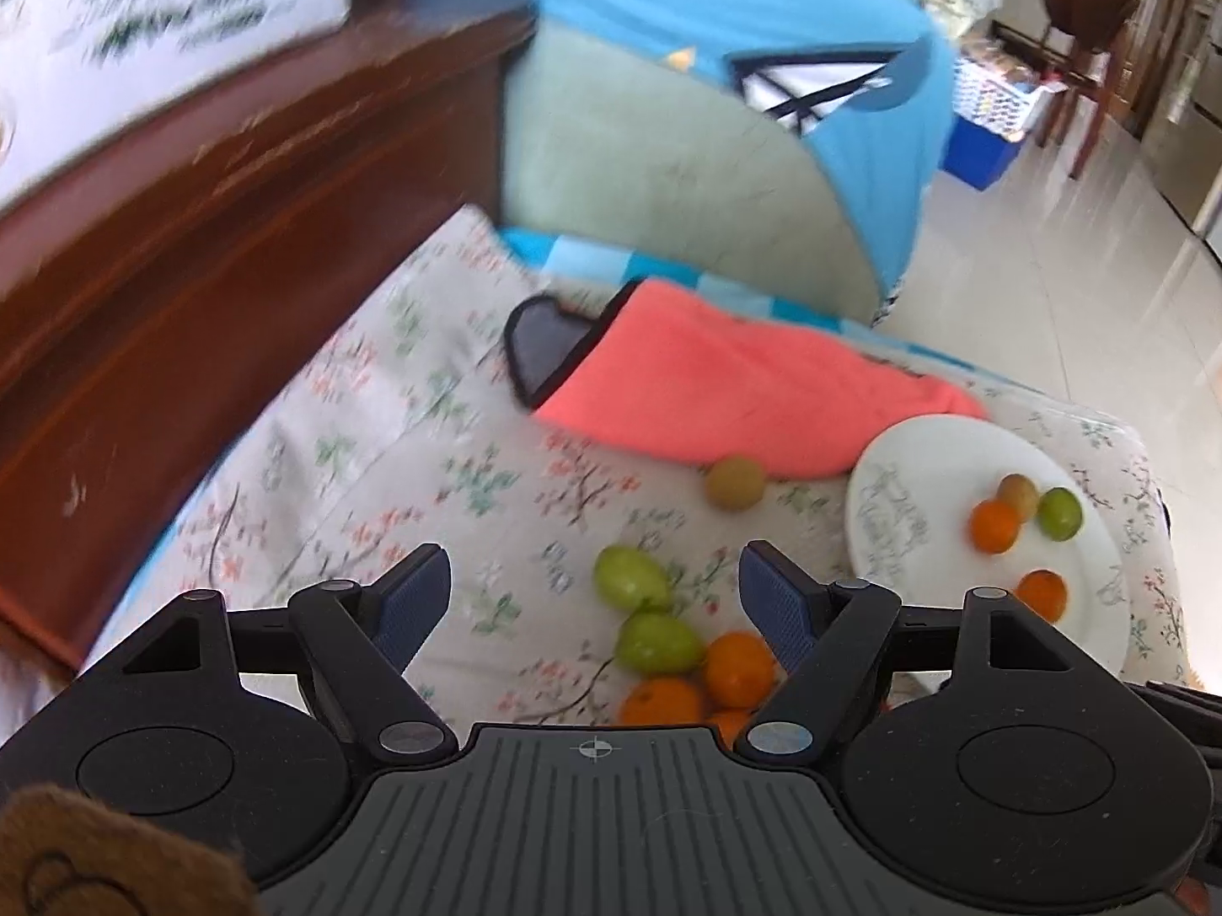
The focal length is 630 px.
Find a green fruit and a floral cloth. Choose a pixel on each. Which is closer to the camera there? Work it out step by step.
Green fruit: pixel (631, 583), depth ≈ 25.7 cm
Floral cloth: pixel (402, 442), depth ≈ 32.5 cm
Comparison: 25.7 < 32.5
Closer to the camera: green fruit
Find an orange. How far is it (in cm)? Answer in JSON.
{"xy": [739, 662], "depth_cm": 22.9}
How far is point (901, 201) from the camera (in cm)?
37.7
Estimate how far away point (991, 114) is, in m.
1.306
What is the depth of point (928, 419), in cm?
34.8
